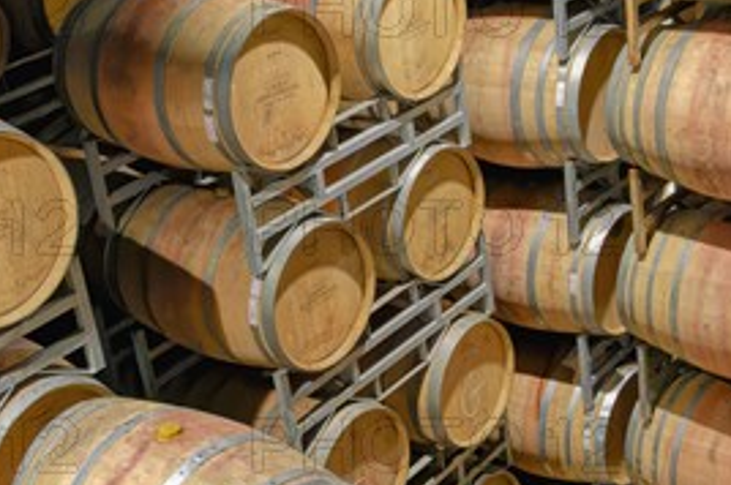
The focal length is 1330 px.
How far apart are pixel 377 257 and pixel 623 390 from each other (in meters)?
1.58

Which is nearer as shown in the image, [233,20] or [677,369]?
[233,20]

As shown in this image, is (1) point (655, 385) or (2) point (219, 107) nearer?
(2) point (219, 107)

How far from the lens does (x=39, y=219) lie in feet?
14.5

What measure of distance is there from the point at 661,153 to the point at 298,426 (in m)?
1.96

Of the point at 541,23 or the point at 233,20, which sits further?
the point at 541,23

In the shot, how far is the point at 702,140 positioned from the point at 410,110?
1.27 meters

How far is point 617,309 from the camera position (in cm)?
639

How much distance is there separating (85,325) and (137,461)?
0.84m

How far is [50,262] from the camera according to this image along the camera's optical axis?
4.48m

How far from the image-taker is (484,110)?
6280mm

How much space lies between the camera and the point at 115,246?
559 centimetres

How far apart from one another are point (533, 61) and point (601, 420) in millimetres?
1836

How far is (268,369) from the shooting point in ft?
18.1

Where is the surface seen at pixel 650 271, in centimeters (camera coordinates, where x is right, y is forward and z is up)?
(133, 613, -13)

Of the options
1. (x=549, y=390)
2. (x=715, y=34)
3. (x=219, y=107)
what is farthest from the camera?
(x=549, y=390)

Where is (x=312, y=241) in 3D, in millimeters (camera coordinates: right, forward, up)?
(-204, 5286, 4)

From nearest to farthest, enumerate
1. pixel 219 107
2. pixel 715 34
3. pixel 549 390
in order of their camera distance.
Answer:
pixel 219 107, pixel 715 34, pixel 549 390

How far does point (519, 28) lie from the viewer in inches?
249

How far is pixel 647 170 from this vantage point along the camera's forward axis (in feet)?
19.6

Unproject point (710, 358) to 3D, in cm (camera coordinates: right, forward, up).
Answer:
(159, 601, -54)

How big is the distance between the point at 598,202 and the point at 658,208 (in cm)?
33

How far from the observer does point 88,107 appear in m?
5.16
